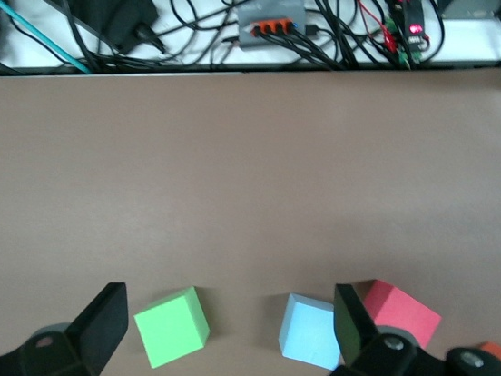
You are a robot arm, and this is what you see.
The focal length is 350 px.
<question>In which lateral direction, left or right, does the green cube at [172, 327] sit relative to the gripper?</question>
<answer>Measured against the claw, the green cube at [172, 327] lies left.</answer>
<question>how far forward along the approach axis is the green cube at [172, 327] relative to the finger tips</question>
<answer>For the fingertips to be even with the green cube at [172, 327], the arm must advance 212 mm.</answer>
<question>In the gripper's frame of reference, is the green cube at [172, 327] up or down from the jaws' axis, and how much?</question>
<answer>In tool coordinates, the vertical delta from the gripper's pointing axis to the green cube at [172, 327] is 129 mm down.</answer>
